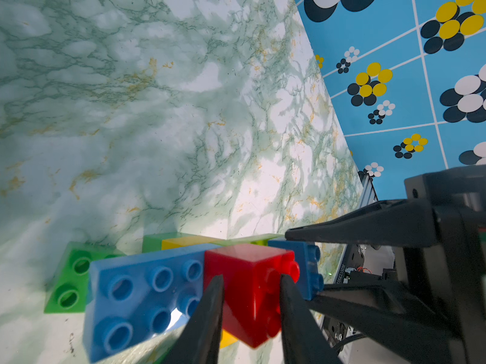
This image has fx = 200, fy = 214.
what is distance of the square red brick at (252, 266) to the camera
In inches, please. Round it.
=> 3 inches
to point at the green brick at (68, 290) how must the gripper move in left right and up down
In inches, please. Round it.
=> left: 4 inches / down: 1 inch
